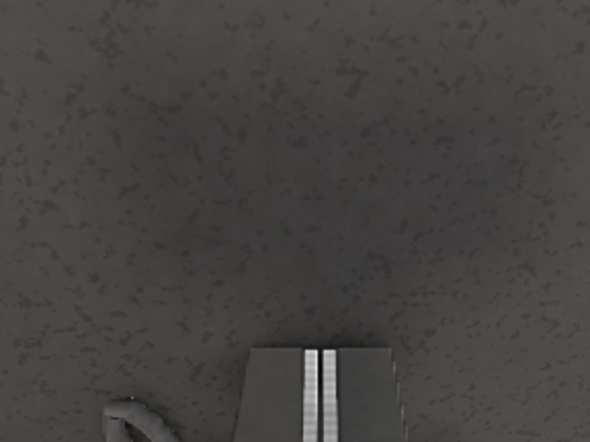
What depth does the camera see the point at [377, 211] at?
Approx. 10 cm.
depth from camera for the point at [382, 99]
Approx. 9 cm.
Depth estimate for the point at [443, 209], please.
Approx. 10 cm.
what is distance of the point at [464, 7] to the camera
Approx. 8 cm.
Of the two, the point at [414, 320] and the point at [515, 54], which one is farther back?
The point at [414, 320].
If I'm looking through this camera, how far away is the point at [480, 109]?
Approx. 9 cm.
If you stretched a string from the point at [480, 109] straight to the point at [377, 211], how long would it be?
Approx. 2 cm.
